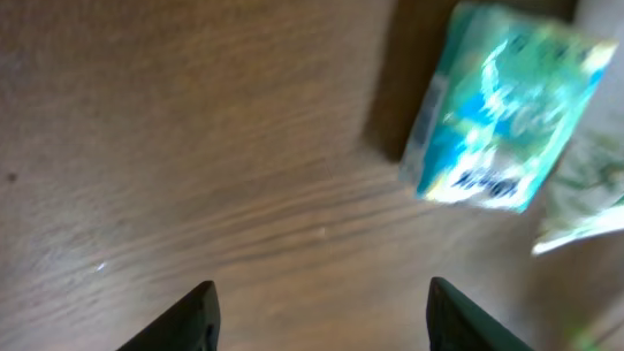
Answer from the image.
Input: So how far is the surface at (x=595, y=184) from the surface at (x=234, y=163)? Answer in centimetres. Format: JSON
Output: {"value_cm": 14.8}
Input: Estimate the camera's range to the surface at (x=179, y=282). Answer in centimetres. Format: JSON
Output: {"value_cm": 18.8}
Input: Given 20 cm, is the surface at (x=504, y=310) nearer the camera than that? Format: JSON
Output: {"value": false}
